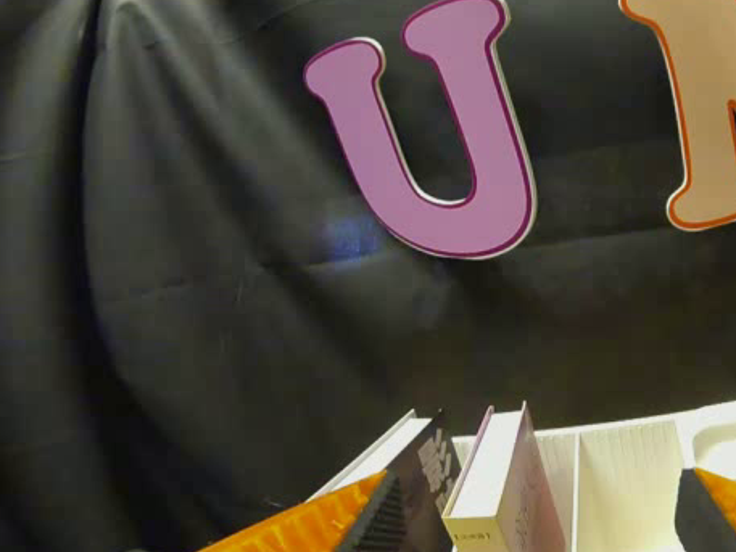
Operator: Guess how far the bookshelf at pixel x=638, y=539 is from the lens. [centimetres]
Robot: Somewhere near 37.1 centimetres.
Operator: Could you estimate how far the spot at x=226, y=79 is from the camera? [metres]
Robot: I'd estimate 0.622 metres.
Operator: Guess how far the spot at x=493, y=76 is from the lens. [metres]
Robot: The camera is 0.485 metres from the spot at x=493, y=76.
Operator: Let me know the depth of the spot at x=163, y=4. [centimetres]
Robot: Maybe 63.6 centimetres.
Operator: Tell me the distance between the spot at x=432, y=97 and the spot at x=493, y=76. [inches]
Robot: 2.9 inches
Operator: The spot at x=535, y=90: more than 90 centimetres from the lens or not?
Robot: nope
